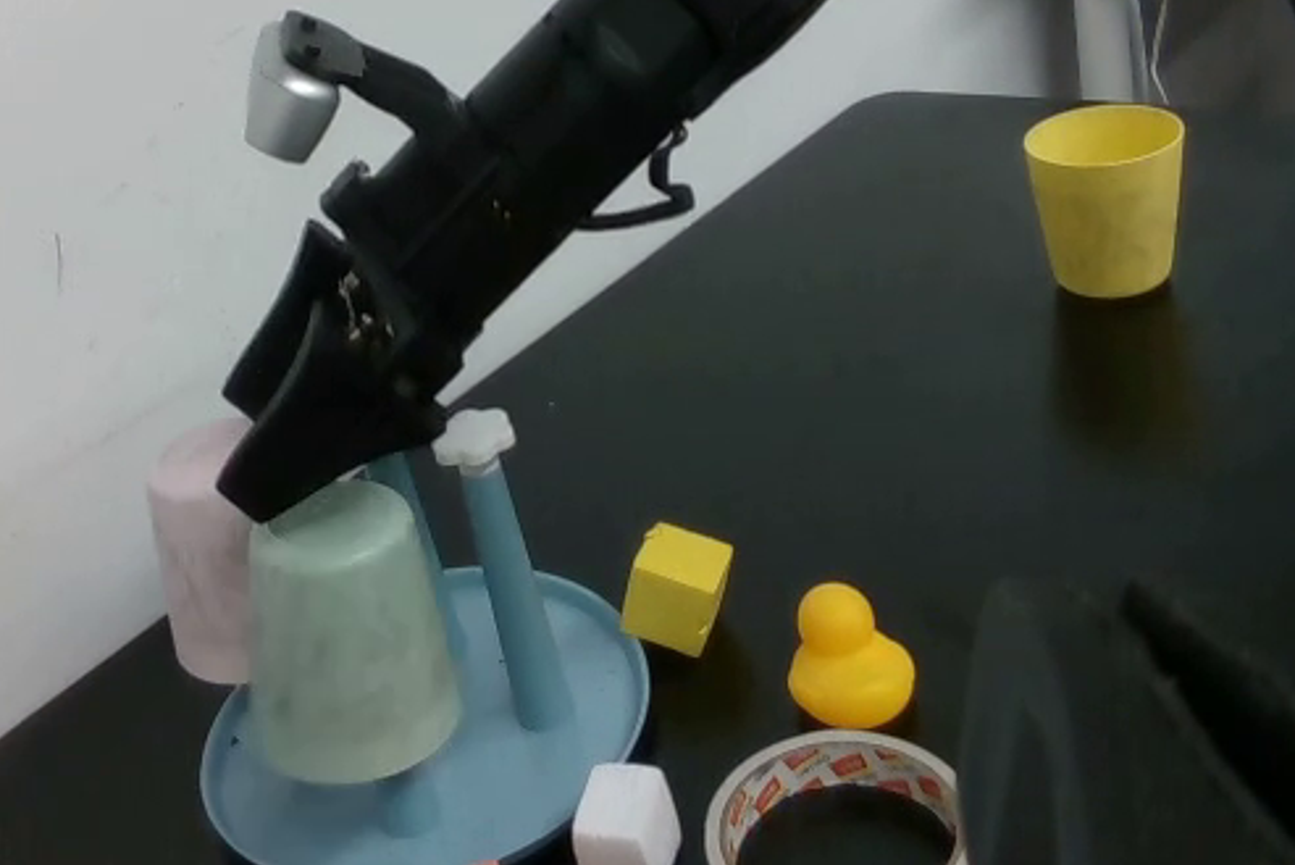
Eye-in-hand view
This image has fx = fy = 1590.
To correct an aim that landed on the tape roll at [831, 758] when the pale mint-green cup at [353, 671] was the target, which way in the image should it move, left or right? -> Left
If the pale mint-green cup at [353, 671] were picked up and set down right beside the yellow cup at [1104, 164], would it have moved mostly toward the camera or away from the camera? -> Away from the camera
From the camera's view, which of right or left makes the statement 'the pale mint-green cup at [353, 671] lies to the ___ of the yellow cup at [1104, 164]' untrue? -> Right
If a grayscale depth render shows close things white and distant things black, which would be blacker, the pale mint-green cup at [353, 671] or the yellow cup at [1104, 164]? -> The yellow cup
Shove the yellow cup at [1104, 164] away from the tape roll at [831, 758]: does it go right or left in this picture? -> Right
